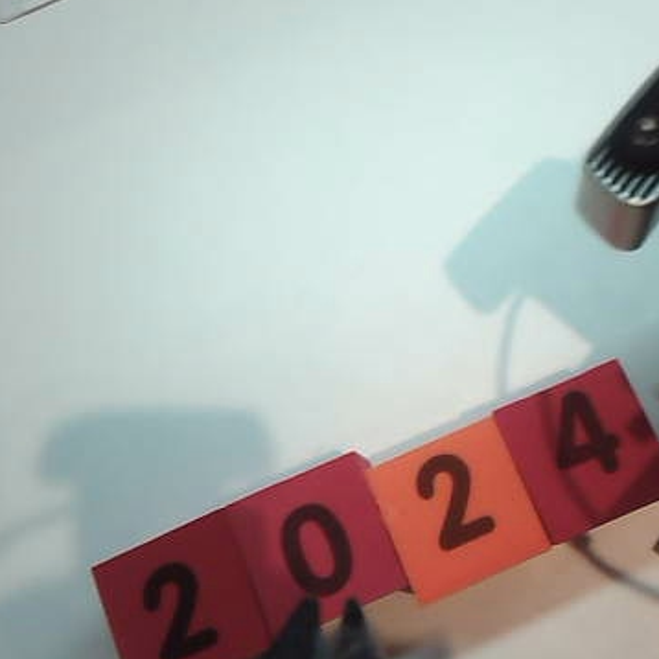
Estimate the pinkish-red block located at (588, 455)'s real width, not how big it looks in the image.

The pinkish-red block located at (588, 455): about 4.9 centimeters.

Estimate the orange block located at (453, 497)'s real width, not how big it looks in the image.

The orange block located at (453, 497): about 4.9 centimeters.

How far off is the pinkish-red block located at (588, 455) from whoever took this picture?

Roughly 29.7 centimeters.

